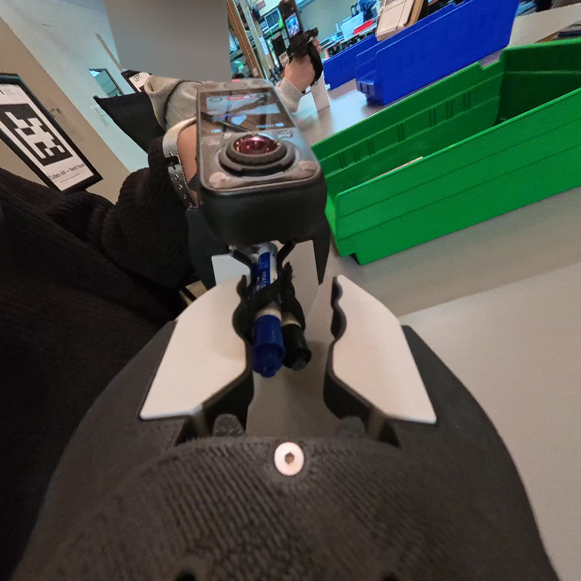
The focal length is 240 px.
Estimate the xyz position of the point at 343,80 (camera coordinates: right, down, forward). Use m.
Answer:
(0.247, -0.971, 1.130)

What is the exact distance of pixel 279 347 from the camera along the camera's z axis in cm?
13.0

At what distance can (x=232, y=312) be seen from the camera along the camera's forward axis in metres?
0.098

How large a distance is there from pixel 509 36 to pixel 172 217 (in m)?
0.793

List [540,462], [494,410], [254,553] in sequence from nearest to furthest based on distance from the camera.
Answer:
[254,553]
[540,462]
[494,410]

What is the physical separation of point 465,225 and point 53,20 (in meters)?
5.022

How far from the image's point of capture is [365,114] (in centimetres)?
61.4

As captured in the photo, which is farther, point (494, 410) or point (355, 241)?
point (355, 241)

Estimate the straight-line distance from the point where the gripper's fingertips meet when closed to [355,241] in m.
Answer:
0.154

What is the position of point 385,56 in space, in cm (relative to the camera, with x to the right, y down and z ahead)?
(20.5, -50.4, 52.6)

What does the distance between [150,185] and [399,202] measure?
0.247 metres

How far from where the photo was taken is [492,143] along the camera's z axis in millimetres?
207

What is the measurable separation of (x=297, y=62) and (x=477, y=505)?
0.963 meters

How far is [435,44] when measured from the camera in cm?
51.8

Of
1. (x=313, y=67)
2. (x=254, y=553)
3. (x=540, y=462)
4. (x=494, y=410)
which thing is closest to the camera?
(x=254, y=553)

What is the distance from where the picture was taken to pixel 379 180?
0.733 feet

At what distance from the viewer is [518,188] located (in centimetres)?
24.2

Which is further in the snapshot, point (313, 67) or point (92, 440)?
point (313, 67)

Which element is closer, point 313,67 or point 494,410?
point 494,410

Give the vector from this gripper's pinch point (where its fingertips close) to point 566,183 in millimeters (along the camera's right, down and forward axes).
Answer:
(276, -100, 97)

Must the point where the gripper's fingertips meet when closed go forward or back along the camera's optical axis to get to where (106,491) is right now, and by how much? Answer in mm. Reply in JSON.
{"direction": "back", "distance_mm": 97}

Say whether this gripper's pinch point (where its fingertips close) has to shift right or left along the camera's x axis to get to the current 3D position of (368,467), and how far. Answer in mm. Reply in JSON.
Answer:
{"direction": "right", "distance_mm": 16}

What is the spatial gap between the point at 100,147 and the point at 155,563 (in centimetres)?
428.1

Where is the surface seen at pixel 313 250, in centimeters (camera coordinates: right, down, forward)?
(1.7, -3.0, 18.4)

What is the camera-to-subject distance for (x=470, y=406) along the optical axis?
66 mm

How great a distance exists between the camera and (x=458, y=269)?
24.2 centimetres

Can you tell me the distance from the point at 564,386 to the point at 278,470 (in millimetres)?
202
